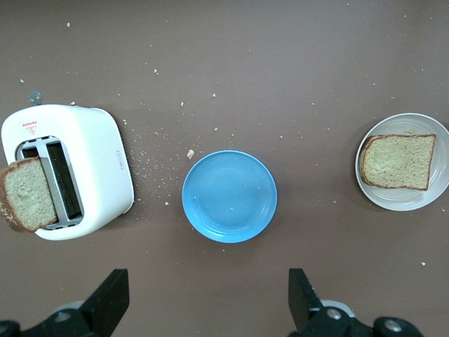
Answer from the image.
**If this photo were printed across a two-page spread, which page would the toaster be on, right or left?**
left

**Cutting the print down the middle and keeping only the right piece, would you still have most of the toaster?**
no

